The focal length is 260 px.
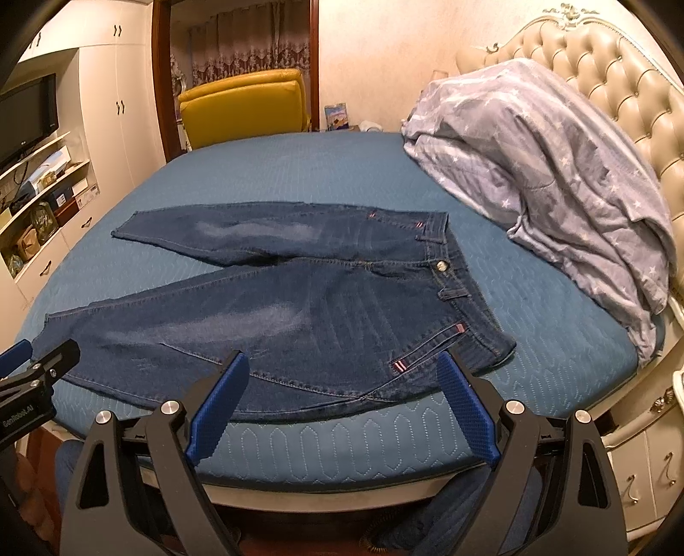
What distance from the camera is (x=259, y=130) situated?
1436 mm

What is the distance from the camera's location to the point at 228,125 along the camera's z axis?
1344mm

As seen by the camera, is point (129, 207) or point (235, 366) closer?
point (235, 366)

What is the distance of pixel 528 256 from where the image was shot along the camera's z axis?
1.643 ft

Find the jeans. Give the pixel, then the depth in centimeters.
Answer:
(299, 308), 37.6 centimeters

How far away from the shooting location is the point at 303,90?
134.5 cm

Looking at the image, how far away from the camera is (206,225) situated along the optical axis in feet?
1.872

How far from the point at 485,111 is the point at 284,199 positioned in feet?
1.958

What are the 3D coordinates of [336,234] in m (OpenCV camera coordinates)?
(-0.016, -0.100, 0.513)

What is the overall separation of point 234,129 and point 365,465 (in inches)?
71.40

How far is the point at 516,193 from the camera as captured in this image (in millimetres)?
520

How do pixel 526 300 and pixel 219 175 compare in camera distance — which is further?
pixel 219 175

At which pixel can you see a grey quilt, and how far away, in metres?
(547, 171), 0.420 metres

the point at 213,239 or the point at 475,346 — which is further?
the point at 213,239

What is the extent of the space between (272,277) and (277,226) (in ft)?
0.547

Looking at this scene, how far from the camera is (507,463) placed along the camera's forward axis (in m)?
0.054

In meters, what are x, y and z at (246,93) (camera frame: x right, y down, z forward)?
(-0.589, -1.155, 1.196)

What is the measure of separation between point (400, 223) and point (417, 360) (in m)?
0.337

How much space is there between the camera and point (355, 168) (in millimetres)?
870

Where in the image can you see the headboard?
(599, 86)
